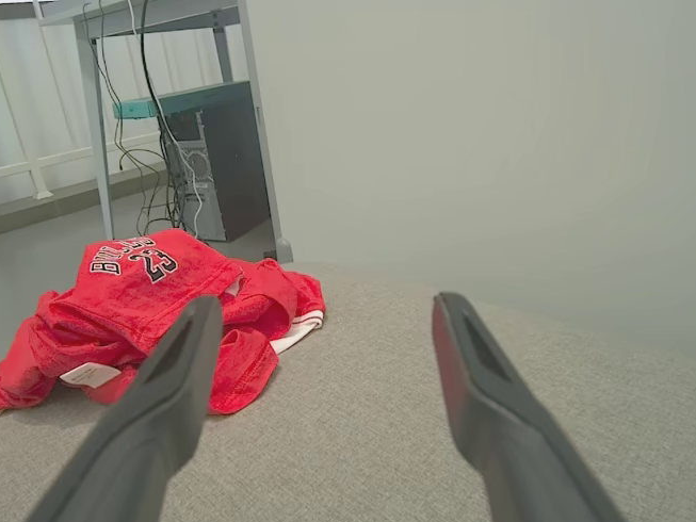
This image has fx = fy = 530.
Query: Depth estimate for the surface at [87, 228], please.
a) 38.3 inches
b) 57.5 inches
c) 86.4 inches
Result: c)
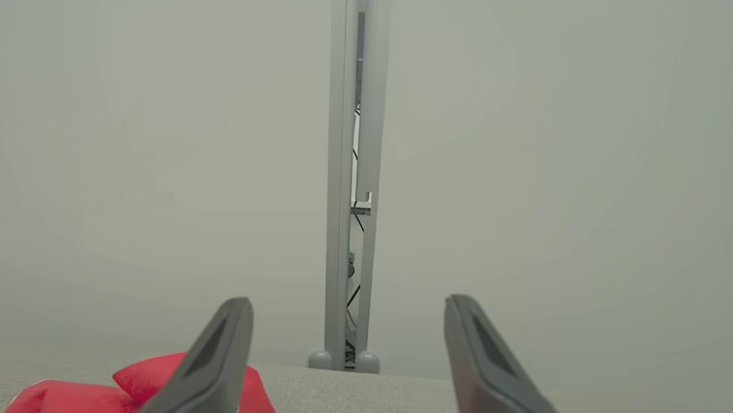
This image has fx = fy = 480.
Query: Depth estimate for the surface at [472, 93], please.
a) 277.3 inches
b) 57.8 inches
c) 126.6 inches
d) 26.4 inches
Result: d)
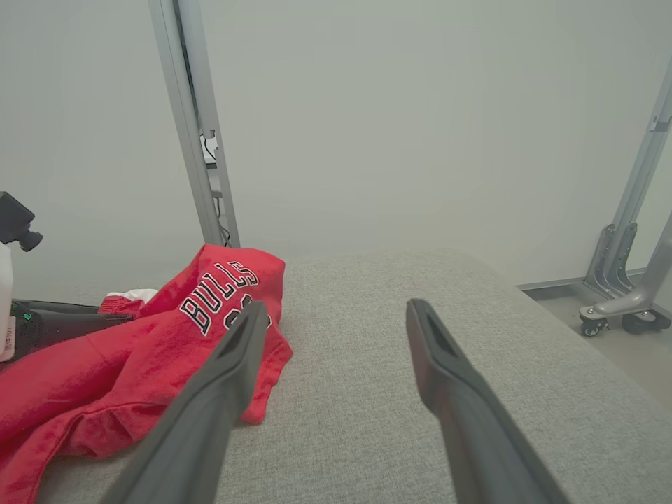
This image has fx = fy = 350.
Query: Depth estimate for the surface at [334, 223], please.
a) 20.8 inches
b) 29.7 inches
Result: b)
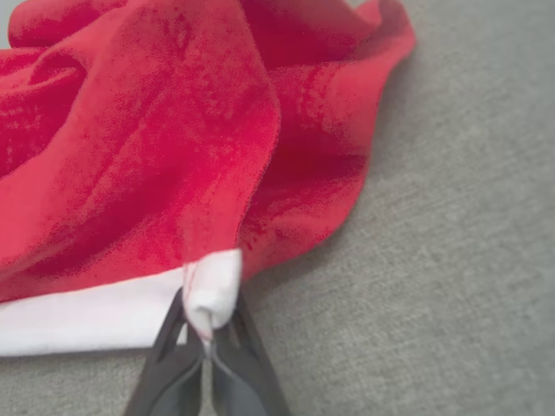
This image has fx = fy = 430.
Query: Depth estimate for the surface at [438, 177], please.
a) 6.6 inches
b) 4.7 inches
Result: b)
